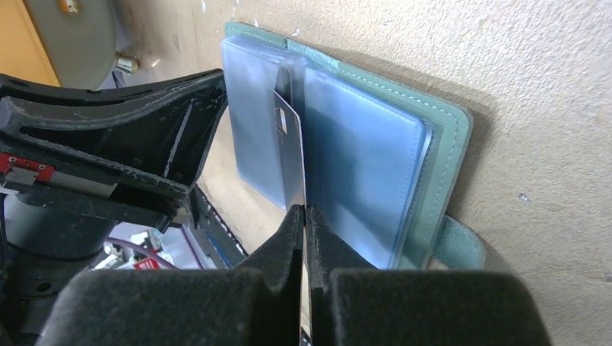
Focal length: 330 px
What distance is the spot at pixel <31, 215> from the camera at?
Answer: 6.3 inches.
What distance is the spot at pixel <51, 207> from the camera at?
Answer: 5.8 inches.
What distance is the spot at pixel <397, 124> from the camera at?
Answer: 4.4 inches.
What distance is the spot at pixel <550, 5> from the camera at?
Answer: 3.0 inches.
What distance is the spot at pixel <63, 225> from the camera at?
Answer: 6.5 inches.
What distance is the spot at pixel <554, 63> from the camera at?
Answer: 3.1 inches.
